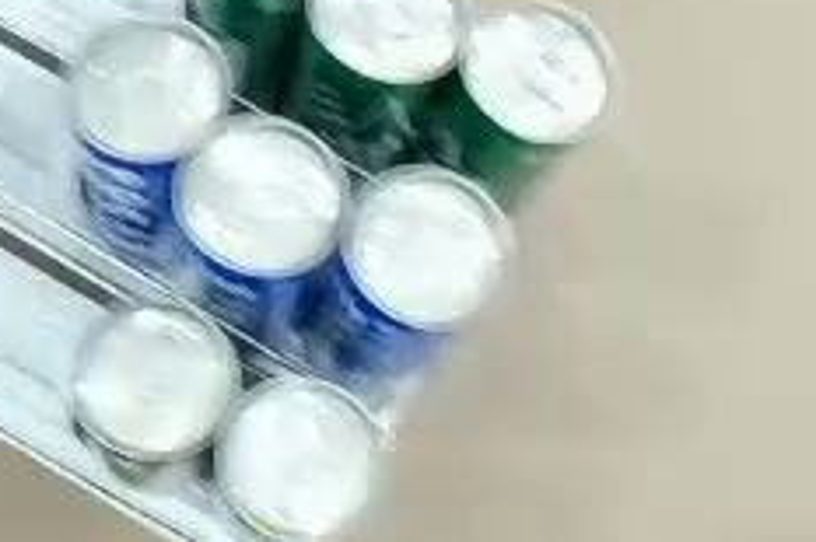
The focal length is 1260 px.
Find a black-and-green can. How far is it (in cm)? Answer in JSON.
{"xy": [383, 5], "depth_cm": 39.4}
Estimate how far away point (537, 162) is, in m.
0.41
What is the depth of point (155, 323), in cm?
39.4
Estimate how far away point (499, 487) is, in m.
0.52
